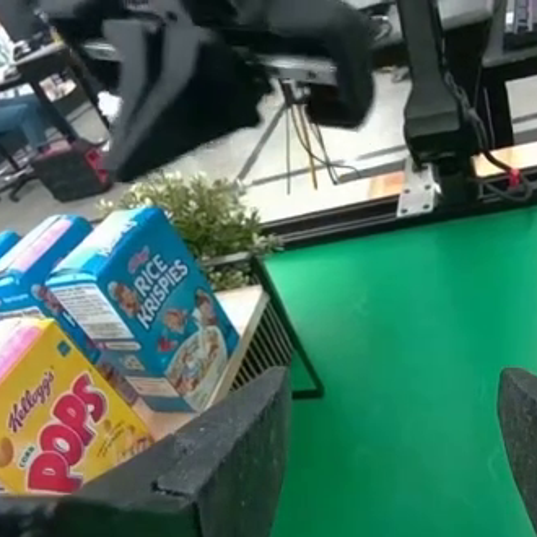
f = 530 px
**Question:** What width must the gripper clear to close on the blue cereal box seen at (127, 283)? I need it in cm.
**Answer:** 7.9 cm

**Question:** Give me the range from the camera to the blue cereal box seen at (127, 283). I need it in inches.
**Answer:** 11.7 in

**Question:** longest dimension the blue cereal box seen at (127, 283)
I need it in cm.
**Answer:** 12.4 cm

